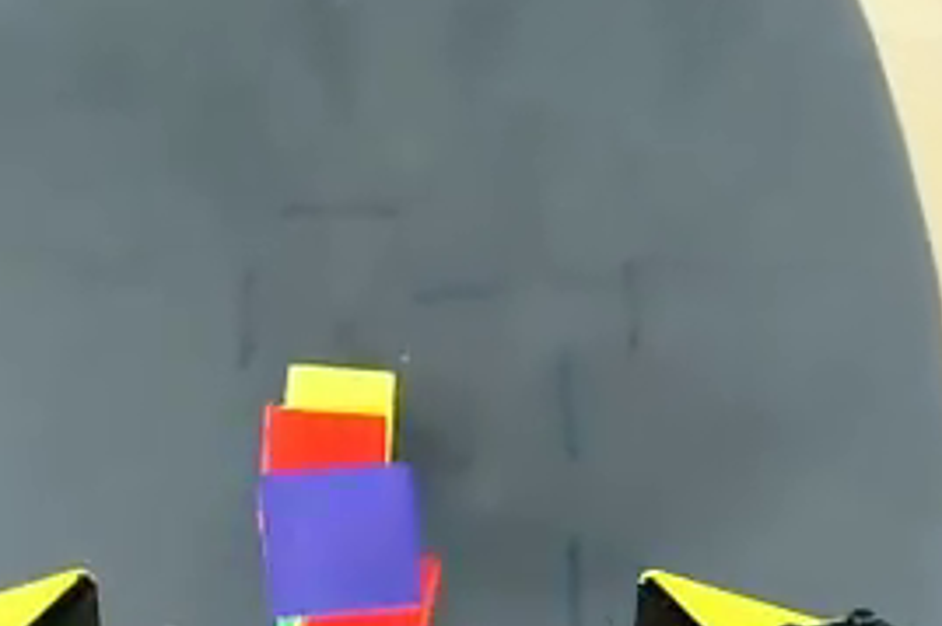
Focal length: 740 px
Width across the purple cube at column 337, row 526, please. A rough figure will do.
Roughly 0.04 m.
